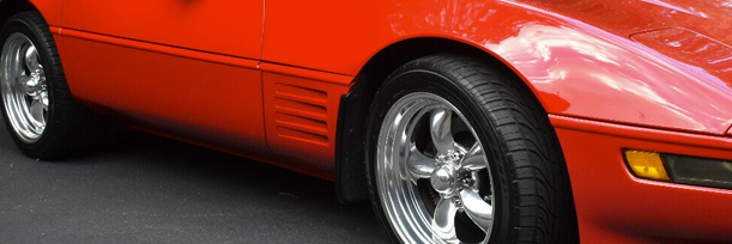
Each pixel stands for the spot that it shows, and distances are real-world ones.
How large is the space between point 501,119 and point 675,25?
0.54m

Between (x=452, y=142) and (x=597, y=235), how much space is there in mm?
572

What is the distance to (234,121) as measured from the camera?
341 cm

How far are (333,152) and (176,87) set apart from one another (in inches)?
32.1

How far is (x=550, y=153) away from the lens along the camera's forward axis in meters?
2.43

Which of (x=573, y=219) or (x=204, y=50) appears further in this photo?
(x=204, y=50)

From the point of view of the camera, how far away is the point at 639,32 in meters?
2.44

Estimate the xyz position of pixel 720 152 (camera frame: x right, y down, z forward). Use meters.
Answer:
(0.79, 0.07, 2.14)

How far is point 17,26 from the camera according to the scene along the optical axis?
181 inches

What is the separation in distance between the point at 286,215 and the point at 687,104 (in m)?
1.79

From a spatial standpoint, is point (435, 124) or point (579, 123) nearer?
point (579, 123)

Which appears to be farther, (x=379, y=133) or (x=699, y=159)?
(x=379, y=133)

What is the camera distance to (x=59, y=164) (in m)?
4.60

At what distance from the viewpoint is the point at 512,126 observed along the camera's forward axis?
2.45 meters

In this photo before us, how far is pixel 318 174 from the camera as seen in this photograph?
3283mm

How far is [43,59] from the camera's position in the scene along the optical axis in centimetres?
437

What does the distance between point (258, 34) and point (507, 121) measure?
1.08 meters

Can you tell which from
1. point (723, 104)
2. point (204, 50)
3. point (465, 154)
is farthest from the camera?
point (204, 50)

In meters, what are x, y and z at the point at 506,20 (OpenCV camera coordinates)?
(0.37, -0.27, 2.57)

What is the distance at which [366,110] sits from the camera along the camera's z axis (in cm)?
295

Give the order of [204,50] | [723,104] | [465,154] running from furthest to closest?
[204,50] > [465,154] > [723,104]

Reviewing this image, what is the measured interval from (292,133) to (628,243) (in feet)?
3.99

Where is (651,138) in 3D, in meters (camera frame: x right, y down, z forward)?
(0.66, 0.04, 2.23)
